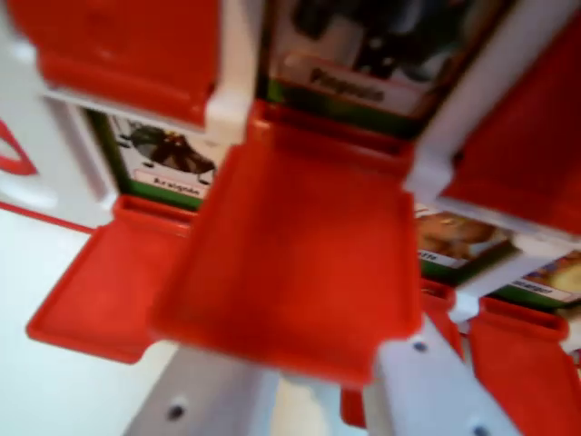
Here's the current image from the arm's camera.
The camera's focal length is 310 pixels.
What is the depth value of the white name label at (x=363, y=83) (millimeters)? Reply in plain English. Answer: The distance from the camera to the white name label at (x=363, y=83) is 46 millimeters.
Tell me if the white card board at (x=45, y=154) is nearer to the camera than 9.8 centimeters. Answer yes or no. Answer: yes
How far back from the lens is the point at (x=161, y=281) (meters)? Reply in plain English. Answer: From the viewpoint of this photo, the point at (x=161, y=281) is 0.071 meters away.
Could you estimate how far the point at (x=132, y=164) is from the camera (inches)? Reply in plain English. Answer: The point at (x=132, y=164) lies at roughly 2.9 inches from the camera.
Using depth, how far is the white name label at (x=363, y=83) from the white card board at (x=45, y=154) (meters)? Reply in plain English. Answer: A string stretched from the white name label at (x=363, y=83) to the white card board at (x=45, y=154) would measure 0.064 meters.
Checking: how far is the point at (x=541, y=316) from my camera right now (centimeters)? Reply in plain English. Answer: The point at (x=541, y=316) sits 8.2 centimeters from the camera.
